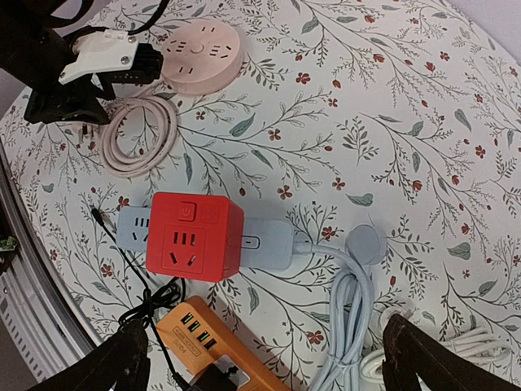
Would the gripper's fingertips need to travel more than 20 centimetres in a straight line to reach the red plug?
No.
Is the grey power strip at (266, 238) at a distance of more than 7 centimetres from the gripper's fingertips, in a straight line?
Yes.
